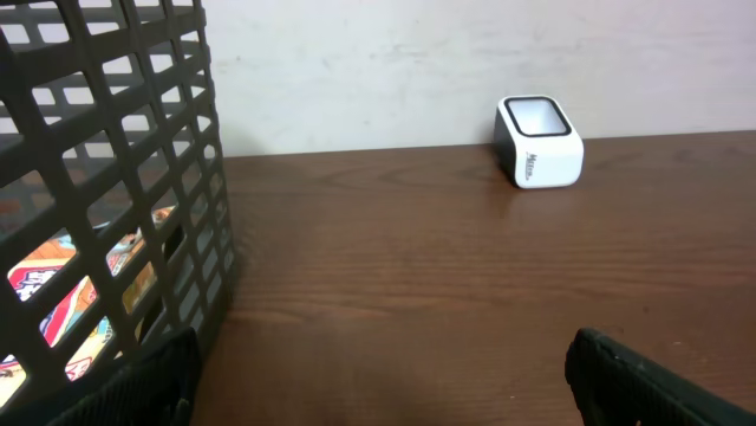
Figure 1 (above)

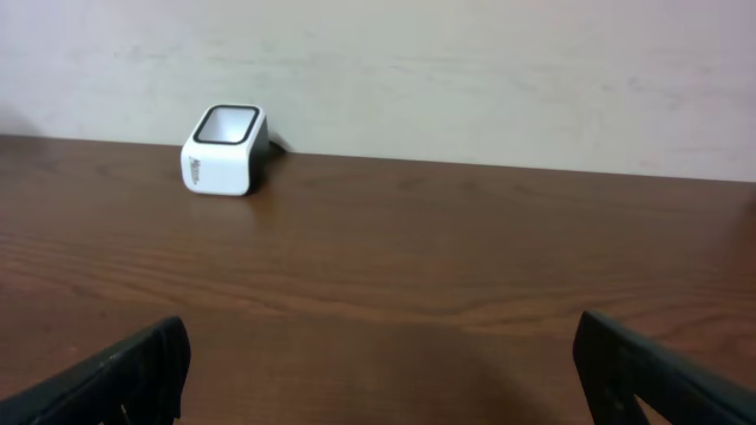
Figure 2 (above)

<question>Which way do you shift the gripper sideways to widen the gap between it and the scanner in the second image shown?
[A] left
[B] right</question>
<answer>[B]</answer>
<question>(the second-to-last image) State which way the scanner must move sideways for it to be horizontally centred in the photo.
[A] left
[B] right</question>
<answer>[A]</answer>
